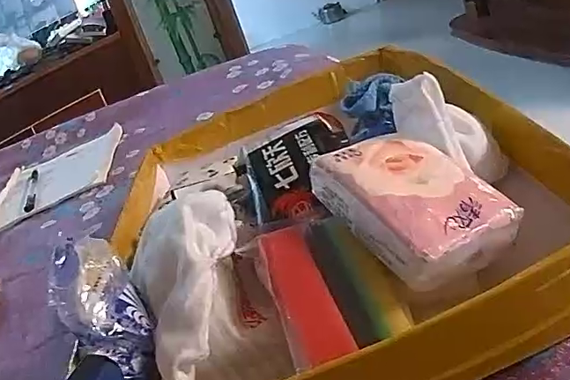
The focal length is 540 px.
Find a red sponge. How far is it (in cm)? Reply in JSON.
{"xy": [304, 299], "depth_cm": 20.7}
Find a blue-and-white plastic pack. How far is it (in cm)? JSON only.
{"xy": [110, 308], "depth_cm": 21.5}
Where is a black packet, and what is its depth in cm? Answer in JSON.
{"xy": [291, 158], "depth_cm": 28.9}
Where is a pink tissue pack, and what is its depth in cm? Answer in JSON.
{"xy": [410, 202], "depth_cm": 21.0}
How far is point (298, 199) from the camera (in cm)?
26.5
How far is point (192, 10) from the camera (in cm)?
142.8
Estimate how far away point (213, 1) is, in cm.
139.6
